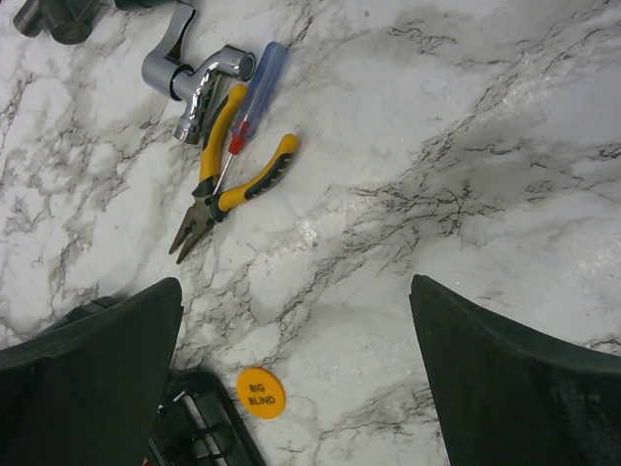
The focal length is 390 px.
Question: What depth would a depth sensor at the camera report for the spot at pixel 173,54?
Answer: Roughly 29.5cm

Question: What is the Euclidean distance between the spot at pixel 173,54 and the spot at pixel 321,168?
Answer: Roughly 14.5cm

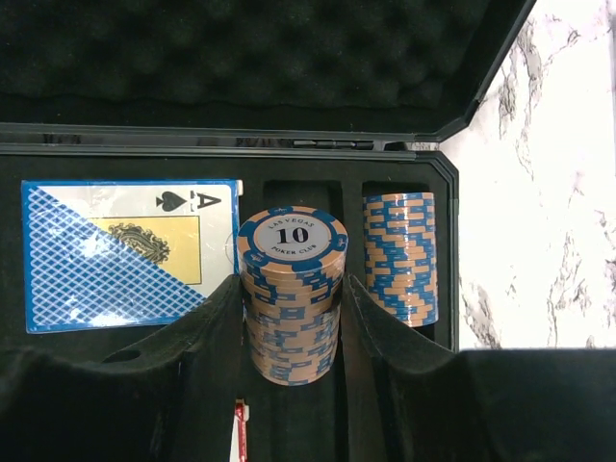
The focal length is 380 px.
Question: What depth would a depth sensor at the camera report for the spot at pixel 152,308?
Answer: Roughly 16.8cm

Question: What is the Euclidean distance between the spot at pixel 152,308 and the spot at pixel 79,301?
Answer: Roughly 3.0cm

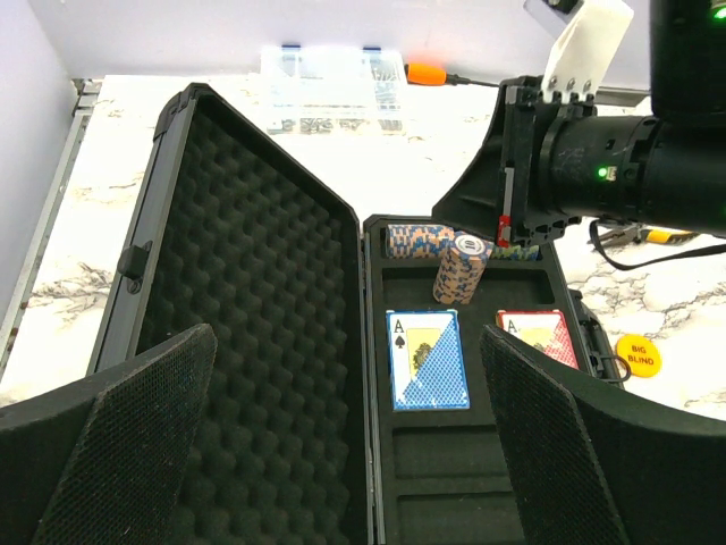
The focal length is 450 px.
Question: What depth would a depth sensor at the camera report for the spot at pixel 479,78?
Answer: Roughly 69.8cm

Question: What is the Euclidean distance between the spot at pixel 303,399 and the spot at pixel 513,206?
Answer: Roughly 20.9cm

